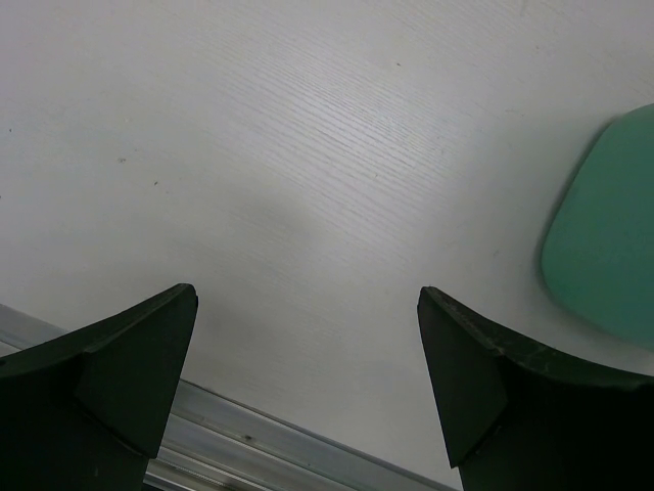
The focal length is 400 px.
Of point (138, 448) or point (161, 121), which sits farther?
point (161, 121)

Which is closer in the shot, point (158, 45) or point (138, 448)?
point (138, 448)

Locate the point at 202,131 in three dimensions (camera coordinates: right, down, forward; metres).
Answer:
(-0.085, -0.086, 0.292)

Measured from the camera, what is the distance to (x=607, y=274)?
0.865ft

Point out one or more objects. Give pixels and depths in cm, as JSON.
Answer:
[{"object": "bin", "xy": [608, 246], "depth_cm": 26.7}, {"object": "aluminium rail", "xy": [267, 434], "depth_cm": 33.1}]

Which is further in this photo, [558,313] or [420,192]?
[558,313]

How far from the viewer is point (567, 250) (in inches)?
11.93

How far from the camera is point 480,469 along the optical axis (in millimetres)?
92

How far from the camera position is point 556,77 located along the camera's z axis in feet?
1.048

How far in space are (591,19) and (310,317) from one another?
0.326 m

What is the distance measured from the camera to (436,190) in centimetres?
32.0

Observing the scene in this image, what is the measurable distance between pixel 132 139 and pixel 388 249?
0.684 feet

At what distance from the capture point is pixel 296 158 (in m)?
0.303

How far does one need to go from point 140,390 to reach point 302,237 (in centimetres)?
21.3

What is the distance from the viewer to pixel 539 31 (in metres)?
0.313

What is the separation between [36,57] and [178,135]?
105 mm

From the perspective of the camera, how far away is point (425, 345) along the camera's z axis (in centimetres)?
14.0

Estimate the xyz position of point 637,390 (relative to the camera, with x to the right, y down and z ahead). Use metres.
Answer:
(0.038, 0.017, 0.047)
